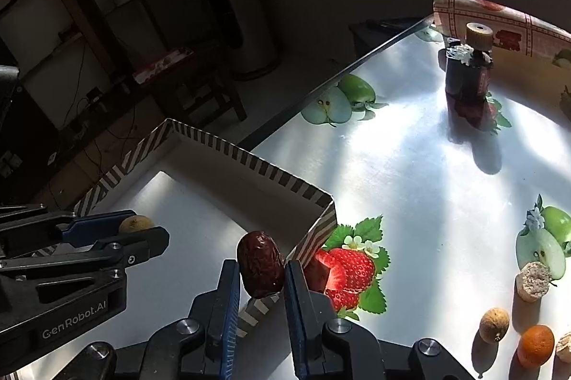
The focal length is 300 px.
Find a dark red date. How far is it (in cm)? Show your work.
Pixel: (261, 269)
Edge pixels: (253, 231), (269, 296)
Apparent span = √((269 − 253)² + (296 − 231)²) = 67 px
Physical span ≈ 2.9 cm
Distance = focal length × physical span ÷ apparent span = 300 × 2.9 ÷ 67 = 13.0 cm
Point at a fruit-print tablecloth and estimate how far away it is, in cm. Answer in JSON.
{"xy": [421, 181], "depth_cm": 23.5}
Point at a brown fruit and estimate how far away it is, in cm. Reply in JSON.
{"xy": [136, 222], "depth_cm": 18.5}
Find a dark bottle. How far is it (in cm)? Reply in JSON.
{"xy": [469, 73], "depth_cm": 24.1}
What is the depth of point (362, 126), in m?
0.29
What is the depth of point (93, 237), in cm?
17.2
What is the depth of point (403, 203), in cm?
23.0
